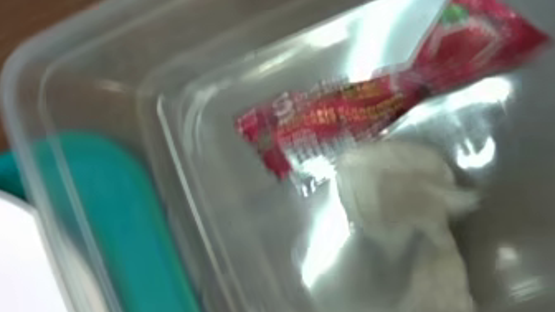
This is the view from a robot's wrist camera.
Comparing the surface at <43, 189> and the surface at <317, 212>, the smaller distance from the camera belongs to the surface at <43, 189>.
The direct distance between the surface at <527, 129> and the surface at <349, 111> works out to 8.5 cm.
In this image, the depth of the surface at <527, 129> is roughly 24.6 cm.
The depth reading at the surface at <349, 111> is 24.2 cm.
